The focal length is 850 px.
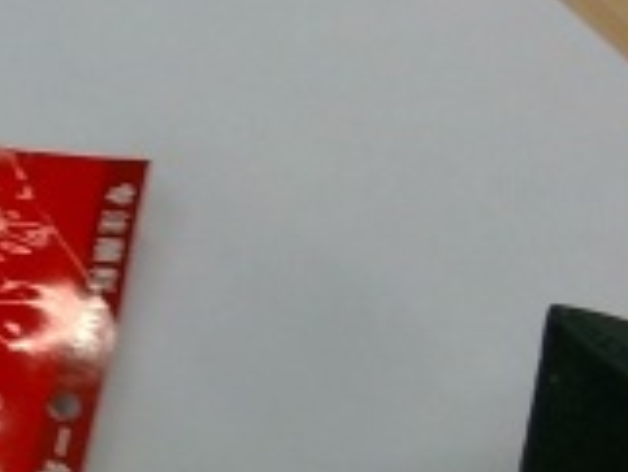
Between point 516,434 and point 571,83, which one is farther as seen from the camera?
point 571,83

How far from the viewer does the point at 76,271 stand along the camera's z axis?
23.2cm

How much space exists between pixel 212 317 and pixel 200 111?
0.08 metres

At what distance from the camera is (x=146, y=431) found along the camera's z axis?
22.7 cm

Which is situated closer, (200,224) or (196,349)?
(196,349)

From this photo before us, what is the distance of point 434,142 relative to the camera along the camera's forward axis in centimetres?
34.1

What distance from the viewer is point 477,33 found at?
39.0 centimetres

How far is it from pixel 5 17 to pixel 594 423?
0.25 metres

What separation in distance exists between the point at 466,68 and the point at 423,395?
0.16 m

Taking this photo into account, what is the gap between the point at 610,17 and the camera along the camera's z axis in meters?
0.48

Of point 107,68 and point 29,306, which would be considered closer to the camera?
point 29,306

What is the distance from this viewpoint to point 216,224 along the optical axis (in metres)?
0.28

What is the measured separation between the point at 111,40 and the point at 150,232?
81 millimetres

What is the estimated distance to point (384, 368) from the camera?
273 millimetres

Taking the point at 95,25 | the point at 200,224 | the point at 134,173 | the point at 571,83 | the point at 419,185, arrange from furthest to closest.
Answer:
the point at 571,83 > the point at 419,185 > the point at 95,25 > the point at 200,224 > the point at 134,173

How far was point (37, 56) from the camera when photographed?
11.11 inches

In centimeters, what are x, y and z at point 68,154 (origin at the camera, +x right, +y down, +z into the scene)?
(-7.5, -2.5, 25.1)

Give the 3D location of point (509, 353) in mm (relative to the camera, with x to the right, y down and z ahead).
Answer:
(63, 40, 299)

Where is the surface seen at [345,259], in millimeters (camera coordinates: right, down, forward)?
(9, 8, 291)

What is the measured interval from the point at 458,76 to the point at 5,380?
0.764 feet

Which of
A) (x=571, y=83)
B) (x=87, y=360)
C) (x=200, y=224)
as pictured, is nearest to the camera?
(x=87, y=360)

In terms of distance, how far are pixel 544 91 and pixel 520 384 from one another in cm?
14.6

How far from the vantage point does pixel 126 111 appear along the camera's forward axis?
286 millimetres
